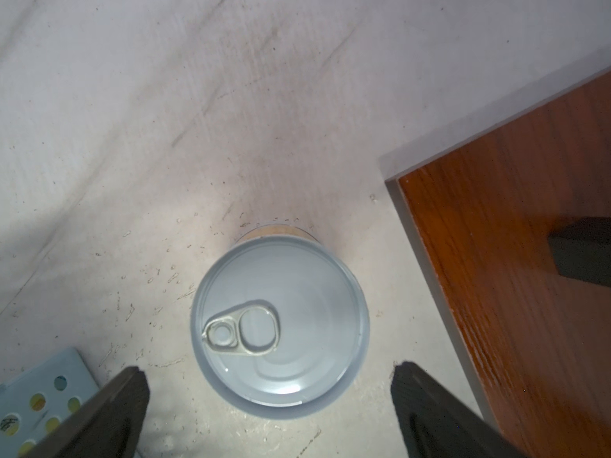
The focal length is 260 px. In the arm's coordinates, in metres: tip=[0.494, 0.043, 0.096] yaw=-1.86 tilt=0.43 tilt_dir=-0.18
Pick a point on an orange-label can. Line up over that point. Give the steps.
Orange-label can: pixel (280, 328)
Where the gripper would land: (271, 352)
Offset right in the picture ~ 0.004 m
Offset up in the picture ~ 0.010 m
Picture right, in the arm's axes = (cos(yaw), sin(yaw)) = (cos(-1.86), sin(-1.86)) = (-0.285, -0.958)
Picture up, in the arm's axes = (-sin(yaw), cos(yaw)) = (0.958, -0.285)
Move = offset right * picture right + offset up * picture up = 0.004 * (-0.285, -0.958) + 0.010 * (0.958, -0.285) = (0.008, -0.007) m
Target = tip + move = (0.494, 0.043) + (0.008, -0.007) = (0.502, 0.036) m
Distance to move = sqrt(0.008**2 + (-0.007)**2) = 0.011 m
Lined up before moving (within 0.02 m)? 0.011 < 0.02, so yes
